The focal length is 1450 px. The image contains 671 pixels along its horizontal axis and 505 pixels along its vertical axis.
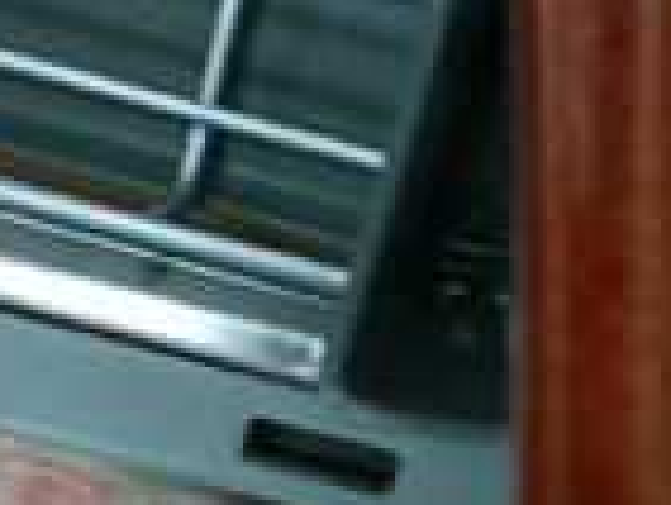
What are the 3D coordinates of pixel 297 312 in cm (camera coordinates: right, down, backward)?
(-0.5, 0.8, -20.1)

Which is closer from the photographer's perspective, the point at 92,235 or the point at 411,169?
the point at 411,169

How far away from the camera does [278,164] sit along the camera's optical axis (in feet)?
0.86

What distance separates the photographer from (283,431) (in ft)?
0.62

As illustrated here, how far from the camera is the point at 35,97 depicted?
265 mm

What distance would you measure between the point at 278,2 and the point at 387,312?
104mm

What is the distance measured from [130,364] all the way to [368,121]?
0.299 feet

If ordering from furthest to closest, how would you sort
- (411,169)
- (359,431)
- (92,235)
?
(92,235), (359,431), (411,169)

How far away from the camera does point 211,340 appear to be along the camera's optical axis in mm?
186

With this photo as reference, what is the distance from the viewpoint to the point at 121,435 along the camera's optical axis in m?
0.19

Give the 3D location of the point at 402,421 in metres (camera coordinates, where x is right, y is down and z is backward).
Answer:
(0.007, 0.018, -0.151)

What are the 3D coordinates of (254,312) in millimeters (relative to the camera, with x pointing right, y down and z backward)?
(-11, 8, -193)

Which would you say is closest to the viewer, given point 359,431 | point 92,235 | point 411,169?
point 411,169

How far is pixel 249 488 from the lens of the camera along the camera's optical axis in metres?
0.19

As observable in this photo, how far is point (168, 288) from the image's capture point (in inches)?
7.61

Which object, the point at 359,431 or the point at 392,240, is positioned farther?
the point at 359,431

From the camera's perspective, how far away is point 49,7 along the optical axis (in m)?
0.27

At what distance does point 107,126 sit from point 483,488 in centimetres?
11.0

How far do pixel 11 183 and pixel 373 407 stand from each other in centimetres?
9.1

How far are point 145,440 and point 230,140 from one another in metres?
0.09

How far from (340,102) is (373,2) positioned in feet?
0.06

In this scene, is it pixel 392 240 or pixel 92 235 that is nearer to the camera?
pixel 392 240

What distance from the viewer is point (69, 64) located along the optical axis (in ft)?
0.88
